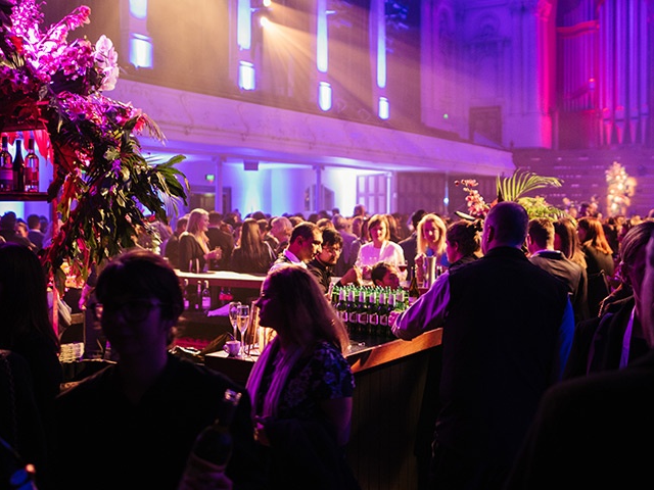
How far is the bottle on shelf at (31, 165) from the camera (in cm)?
385.4
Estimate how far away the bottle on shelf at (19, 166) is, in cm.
369.8
